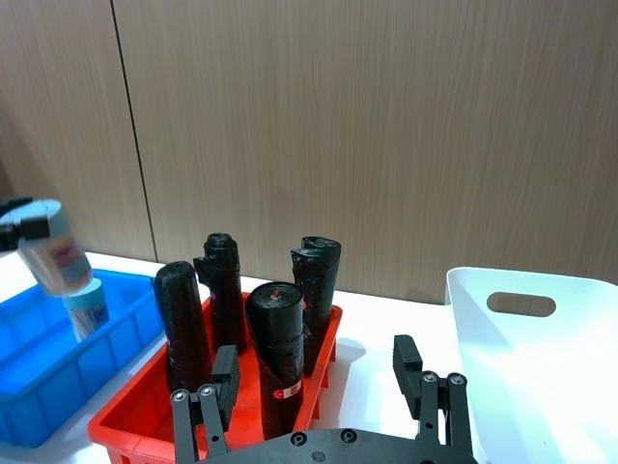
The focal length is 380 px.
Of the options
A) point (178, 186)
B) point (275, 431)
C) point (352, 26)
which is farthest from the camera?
point (178, 186)

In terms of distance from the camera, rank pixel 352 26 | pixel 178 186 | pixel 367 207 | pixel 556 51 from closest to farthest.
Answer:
pixel 556 51 < pixel 352 26 < pixel 367 207 < pixel 178 186

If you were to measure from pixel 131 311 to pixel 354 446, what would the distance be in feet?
1.452

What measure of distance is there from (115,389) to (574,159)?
25.15 inches

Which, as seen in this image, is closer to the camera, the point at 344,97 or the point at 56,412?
the point at 56,412

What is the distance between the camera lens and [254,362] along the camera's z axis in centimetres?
49.3

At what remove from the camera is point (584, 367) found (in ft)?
1.493

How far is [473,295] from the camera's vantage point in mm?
482

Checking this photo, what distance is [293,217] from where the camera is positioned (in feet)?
2.107

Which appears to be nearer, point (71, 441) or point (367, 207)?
point (71, 441)

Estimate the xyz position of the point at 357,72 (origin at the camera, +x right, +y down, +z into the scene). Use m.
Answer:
(0.070, -0.223, 0.531)

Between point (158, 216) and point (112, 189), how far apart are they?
0.359ft

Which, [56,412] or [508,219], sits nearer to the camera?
[56,412]

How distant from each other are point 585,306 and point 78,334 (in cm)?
64.7

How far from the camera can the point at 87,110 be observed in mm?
692

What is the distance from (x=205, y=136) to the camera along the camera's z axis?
2.096 ft

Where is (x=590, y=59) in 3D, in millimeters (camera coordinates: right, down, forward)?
(335, -205, 447)

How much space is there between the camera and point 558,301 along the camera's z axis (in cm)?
46.1

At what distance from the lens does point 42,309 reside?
21.13 inches

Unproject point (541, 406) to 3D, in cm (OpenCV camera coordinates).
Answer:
(26.0, 19.4, 41.9)

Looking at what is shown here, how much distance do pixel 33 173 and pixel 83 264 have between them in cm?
56.7

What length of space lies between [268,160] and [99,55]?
34.8cm

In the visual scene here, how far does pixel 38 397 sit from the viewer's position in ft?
1.187
